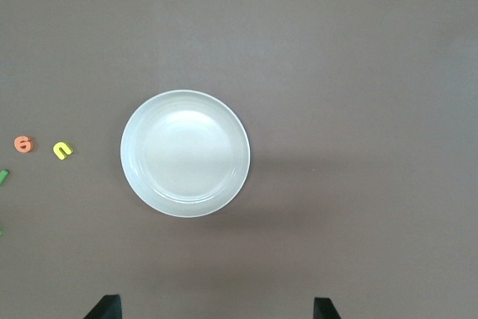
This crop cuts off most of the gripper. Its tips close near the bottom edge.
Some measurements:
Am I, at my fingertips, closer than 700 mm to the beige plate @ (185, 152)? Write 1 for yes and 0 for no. 1
